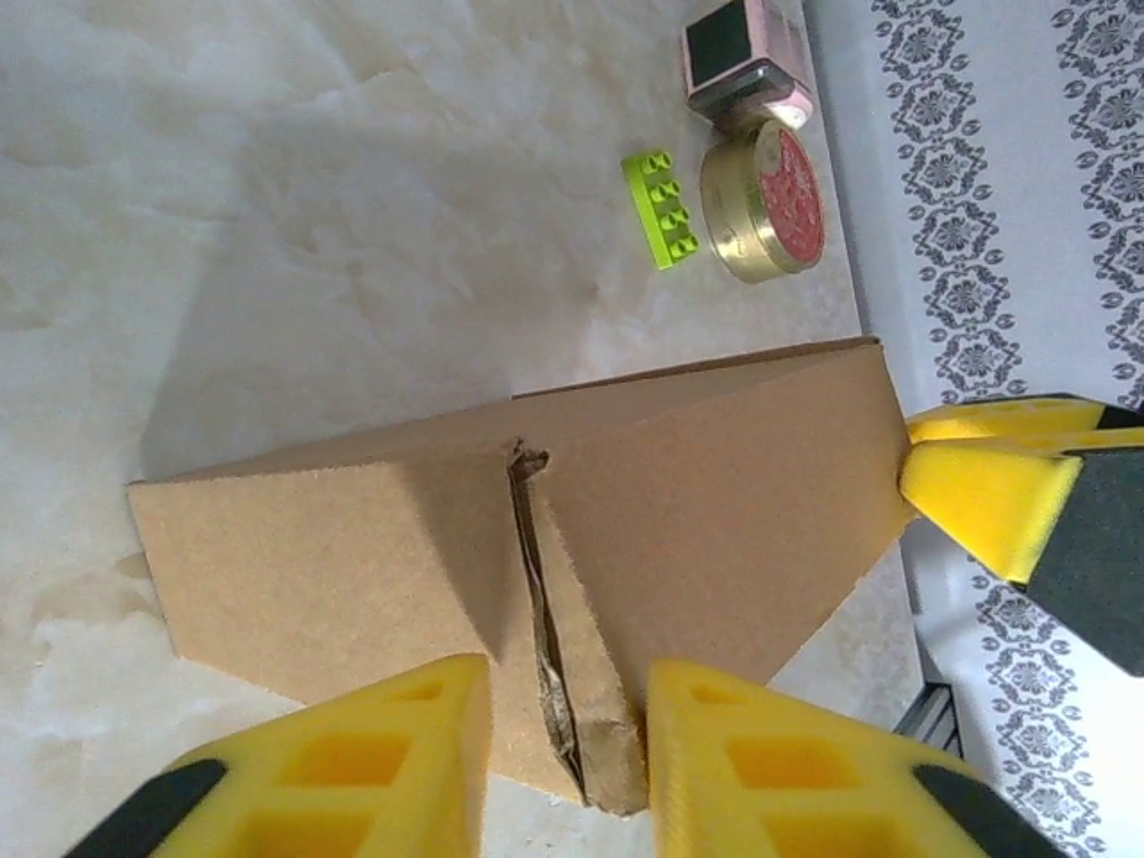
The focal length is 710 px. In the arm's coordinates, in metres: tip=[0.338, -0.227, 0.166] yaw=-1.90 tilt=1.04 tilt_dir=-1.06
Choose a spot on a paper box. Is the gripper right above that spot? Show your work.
Paper box: at (717, 483)
Going straight down, the gripper lands at: (549, 689)
Gap right in the image ~ 0.033 m
Gap up in the image ~ 0.033 m
Image right, in the arm's axes = (cos(yaw), sin(yaw)) = (cos(-1.90), sin(-1.90)) = (-0.323, -0.946)
Image up, in the arm's axes = (-sin(yaw), cos(yaw)) = (0.946, -0.323)
Move = gap right * image right + gap up * image up = 0.033 * (-0.323, -0.946) + 0.033 * (0.946, -0.323) = (0.021, -0.042) m
Target = tip + move = (0.338, -0.227) + (0.021, -0.042) = (0.359, -0.269) m
Length of the move = sqrt(0.021**2 + (-0.042)**2) = 0.047 m
Lined up (within 0.02 m)? 0.047 >= 0.02, so no
